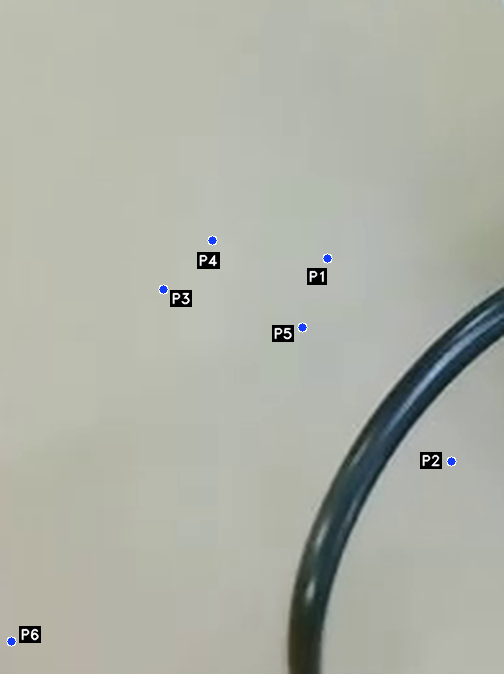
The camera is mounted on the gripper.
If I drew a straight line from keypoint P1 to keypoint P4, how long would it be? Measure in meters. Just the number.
0.045
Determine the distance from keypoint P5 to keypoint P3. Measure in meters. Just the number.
0.056
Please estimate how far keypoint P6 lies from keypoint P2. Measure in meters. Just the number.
0.193
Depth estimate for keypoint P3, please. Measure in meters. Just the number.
0.359
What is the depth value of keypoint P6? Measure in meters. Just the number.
0.365
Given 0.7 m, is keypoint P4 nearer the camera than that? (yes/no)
Yes.
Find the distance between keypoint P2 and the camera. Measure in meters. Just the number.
0.343
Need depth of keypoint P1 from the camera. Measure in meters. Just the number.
0.351
